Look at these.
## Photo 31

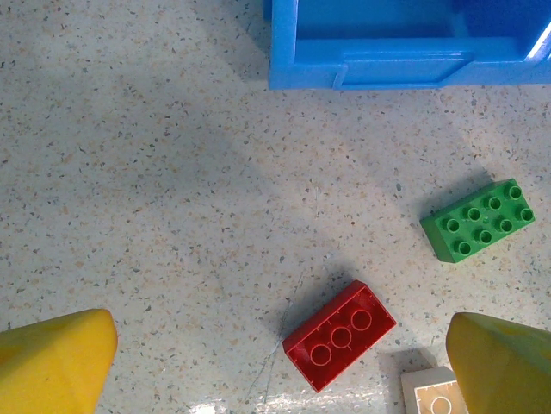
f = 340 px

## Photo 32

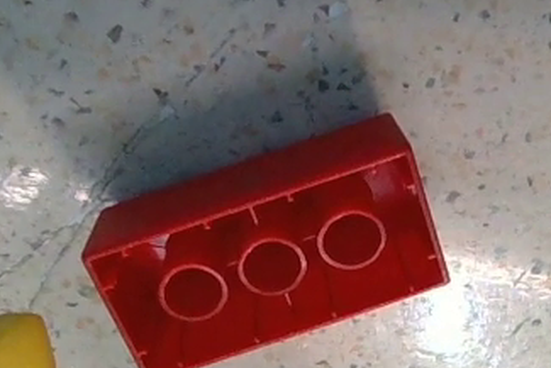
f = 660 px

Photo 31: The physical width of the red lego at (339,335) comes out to 4 cm.
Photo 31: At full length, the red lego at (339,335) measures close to 6 cm.
